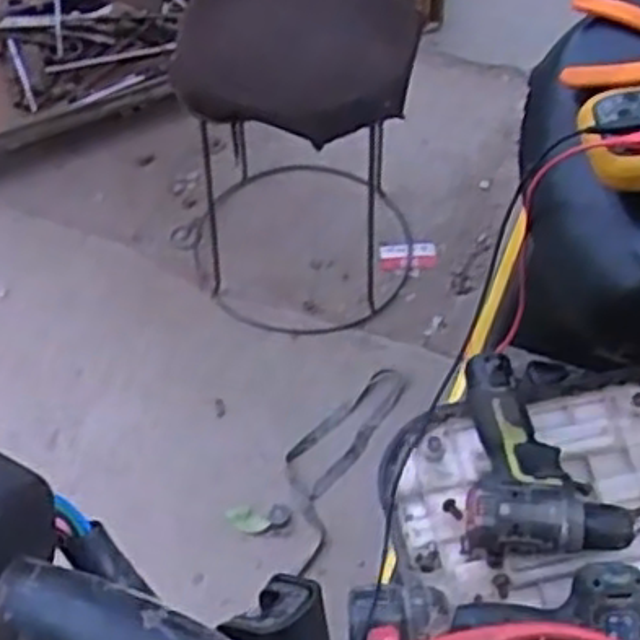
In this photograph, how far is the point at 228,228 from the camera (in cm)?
168.2

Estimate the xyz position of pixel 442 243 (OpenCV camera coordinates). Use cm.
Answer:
(19.2, -12.0, 154.0)

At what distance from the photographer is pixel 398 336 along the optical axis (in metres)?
1.460

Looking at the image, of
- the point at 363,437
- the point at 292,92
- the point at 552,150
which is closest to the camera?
the point at 552,150

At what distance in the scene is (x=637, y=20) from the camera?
2.511 feet

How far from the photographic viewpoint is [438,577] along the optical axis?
861 millimetres

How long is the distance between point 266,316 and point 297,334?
0.192 feet

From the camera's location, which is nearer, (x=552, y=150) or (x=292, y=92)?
(x=552, y=150)

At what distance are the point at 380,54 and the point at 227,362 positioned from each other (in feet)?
1.681

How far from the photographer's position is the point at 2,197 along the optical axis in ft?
5.091

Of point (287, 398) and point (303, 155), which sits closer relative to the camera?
point (287, 398)

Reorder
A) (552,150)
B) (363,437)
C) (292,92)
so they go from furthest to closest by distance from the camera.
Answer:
(363,437) → (292,92) → (552,150)

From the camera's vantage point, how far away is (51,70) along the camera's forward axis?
1617 mm

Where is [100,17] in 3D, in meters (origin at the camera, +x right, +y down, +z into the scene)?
(-0.370, -0.511, 1.681)

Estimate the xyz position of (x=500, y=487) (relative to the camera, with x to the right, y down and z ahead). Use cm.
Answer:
(15.5, 14.4, 84.2)

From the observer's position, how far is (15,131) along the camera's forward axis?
1508 mm

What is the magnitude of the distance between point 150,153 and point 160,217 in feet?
0.390

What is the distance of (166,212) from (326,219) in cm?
26.1

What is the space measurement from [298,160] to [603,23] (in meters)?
0.892

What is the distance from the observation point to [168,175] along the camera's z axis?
162.3 cm

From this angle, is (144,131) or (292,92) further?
(144,131)

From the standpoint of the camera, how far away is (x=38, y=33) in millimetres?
1624

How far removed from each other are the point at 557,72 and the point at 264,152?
836mm
